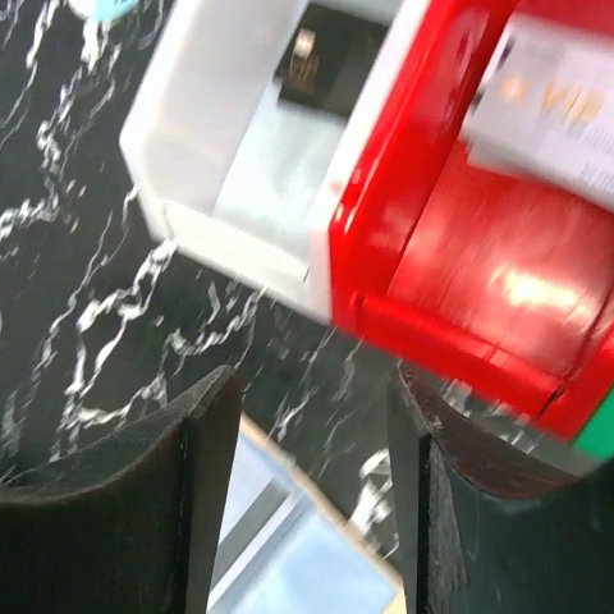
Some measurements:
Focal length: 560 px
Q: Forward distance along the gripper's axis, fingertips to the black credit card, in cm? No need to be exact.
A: 23 cm
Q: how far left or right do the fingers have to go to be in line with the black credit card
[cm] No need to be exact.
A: 1 cm to the right
